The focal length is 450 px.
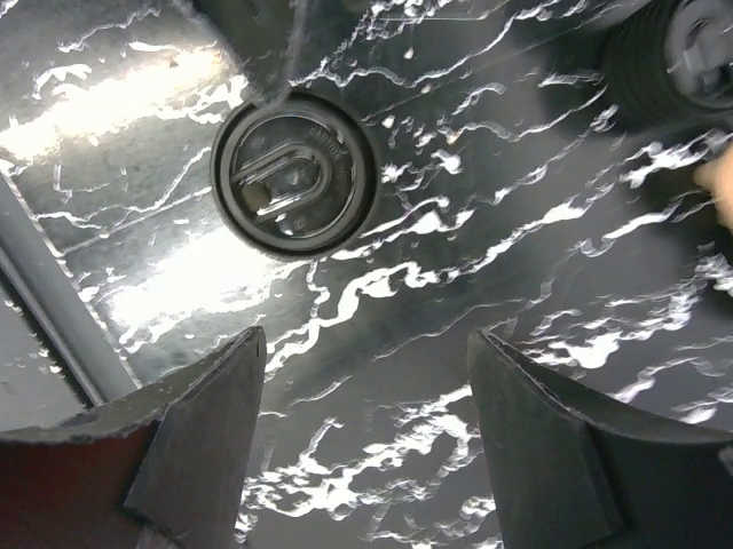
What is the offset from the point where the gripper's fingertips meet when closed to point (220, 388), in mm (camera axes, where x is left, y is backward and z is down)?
(33, 45, 6)

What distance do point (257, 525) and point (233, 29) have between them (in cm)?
37.8

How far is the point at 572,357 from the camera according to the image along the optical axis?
38.6 centimetres

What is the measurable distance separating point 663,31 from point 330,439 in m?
0.37

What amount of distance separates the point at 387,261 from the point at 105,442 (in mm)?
295

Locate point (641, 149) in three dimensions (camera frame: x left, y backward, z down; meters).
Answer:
(-0.217, -0.356, -0.104)

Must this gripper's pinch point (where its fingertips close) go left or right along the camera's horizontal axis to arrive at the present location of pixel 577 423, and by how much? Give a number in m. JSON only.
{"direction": "right", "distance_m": 0.035}

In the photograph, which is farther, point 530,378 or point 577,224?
point 577,224

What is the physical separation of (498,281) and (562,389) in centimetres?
28.0

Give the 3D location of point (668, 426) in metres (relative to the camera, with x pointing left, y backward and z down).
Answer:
(-0.048, -0.071, 0.023)

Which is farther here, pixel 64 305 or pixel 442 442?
pixel 442 442

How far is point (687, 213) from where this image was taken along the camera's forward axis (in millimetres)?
372

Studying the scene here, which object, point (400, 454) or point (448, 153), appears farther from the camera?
point (400, 454)

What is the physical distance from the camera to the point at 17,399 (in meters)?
0.33

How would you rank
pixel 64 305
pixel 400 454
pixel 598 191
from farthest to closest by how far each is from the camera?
pixel 400 454 → pixel 598 191 → pixel 64 305

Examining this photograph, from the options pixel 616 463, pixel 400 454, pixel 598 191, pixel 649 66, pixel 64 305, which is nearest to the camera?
pixel 616 463

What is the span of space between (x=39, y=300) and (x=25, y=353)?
41 mm

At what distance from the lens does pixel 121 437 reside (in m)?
0.06

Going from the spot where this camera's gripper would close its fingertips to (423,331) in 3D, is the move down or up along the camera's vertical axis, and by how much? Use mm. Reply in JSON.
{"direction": "down", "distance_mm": 23}

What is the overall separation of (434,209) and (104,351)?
10.78 inches

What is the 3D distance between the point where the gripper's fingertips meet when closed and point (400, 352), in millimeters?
221

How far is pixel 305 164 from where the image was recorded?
0.727 feet

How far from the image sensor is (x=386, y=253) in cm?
34.7

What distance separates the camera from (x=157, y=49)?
0.30 metres

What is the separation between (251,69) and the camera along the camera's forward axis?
0.17 metres

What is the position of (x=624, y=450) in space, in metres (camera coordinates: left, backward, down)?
(-0.033, -0.057, 0.022)

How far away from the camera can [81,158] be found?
0.31 metres
